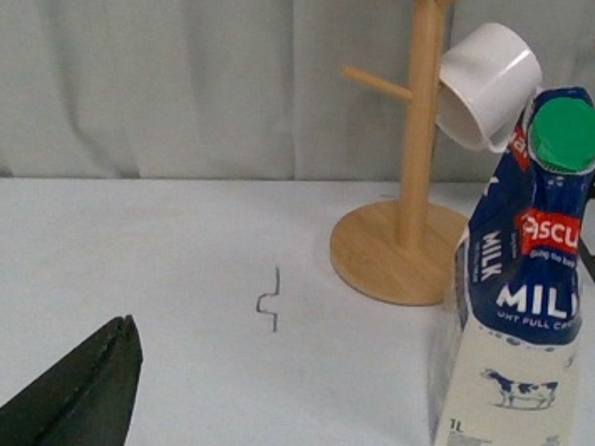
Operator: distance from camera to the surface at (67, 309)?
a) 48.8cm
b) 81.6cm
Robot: a
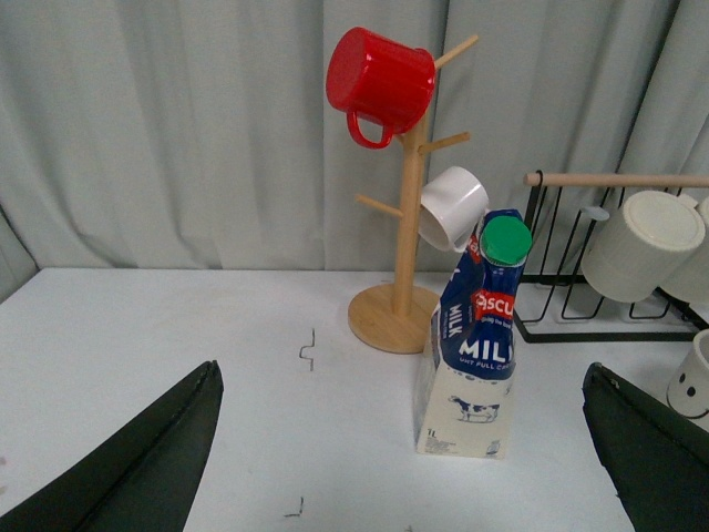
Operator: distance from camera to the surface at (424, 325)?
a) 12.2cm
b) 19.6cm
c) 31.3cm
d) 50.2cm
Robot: d
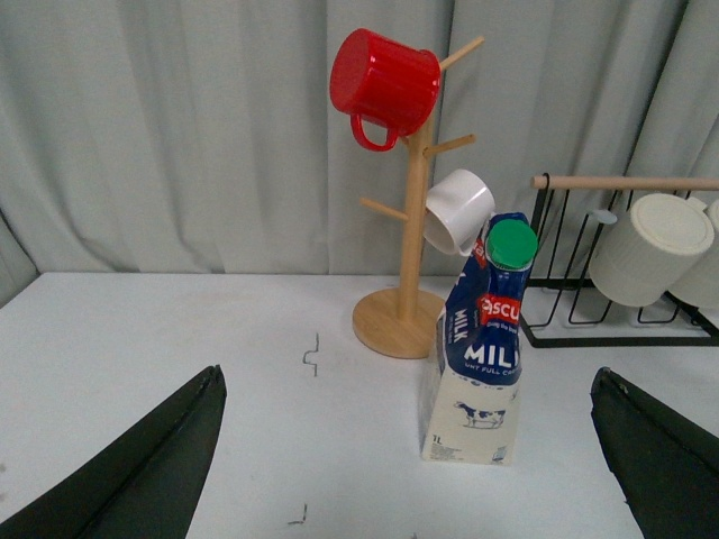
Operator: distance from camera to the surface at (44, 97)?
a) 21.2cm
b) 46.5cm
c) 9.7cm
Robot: b
